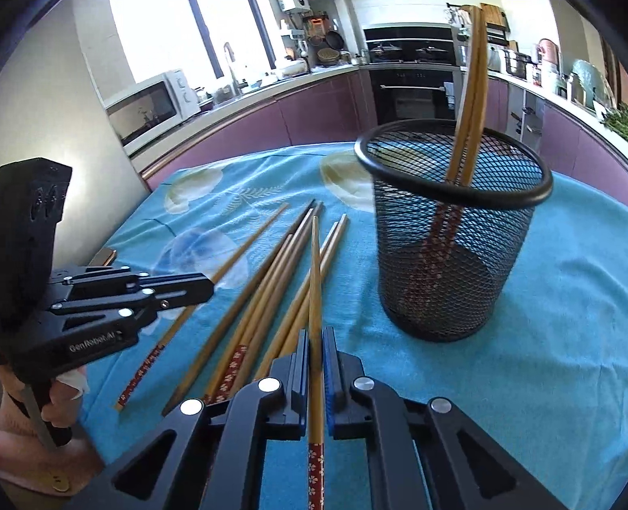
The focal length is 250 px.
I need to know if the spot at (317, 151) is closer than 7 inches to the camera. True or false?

False

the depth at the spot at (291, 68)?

1620 millimeters

